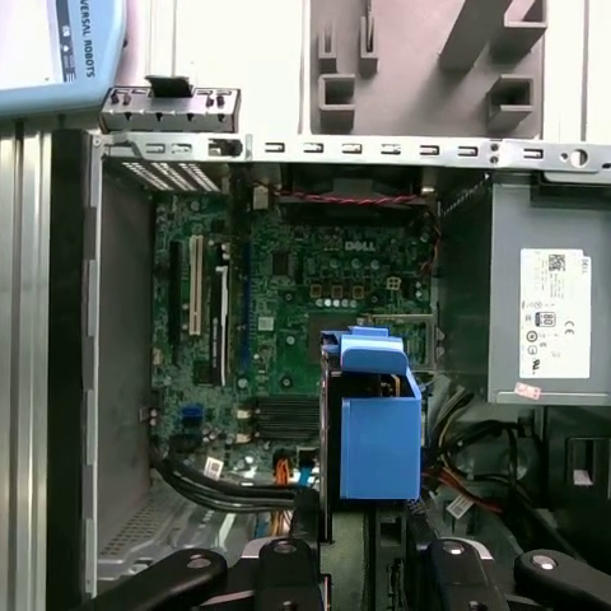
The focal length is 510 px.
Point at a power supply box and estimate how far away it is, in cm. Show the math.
Location: (513, 218)
Edge pixels: (552, 404), (557, 199)
Size in the image = √((557 - 552)² + (404 - 199)²) = 205 px
Actual size ≈ 12.3 cm
Distance from the camera = focal length · actual size / size in the image = 510 · 12.3 / 205 = 30.6 cm
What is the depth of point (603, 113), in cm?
45.7
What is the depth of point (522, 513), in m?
0.412
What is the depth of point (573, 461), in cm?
30.4
